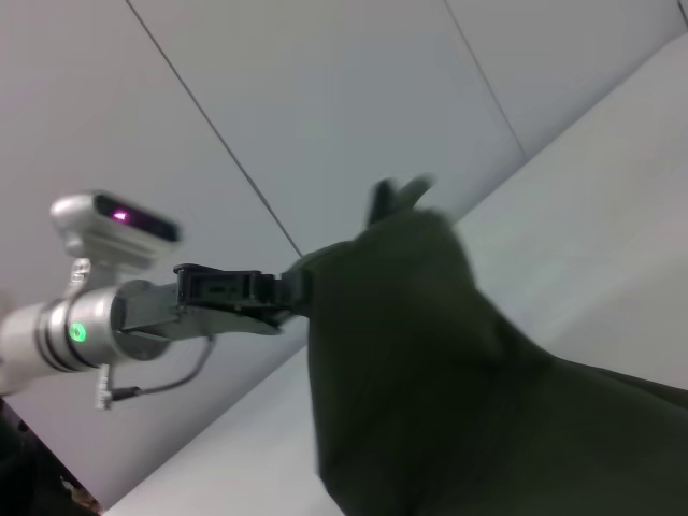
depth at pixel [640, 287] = 550 millimetres
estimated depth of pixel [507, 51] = 961 millimetres
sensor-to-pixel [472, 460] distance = 444 millimetres
